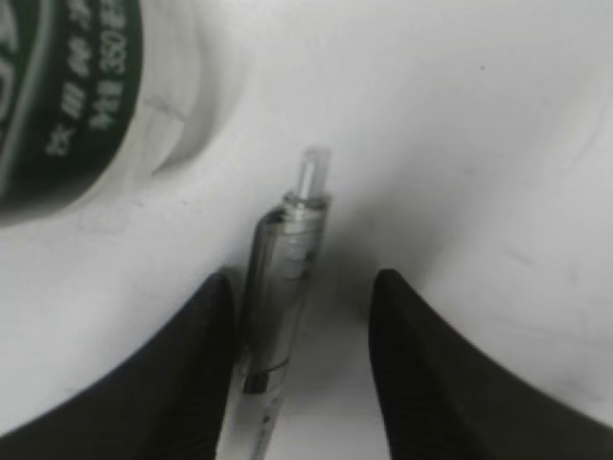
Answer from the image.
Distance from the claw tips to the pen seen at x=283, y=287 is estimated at 2 centimeters.
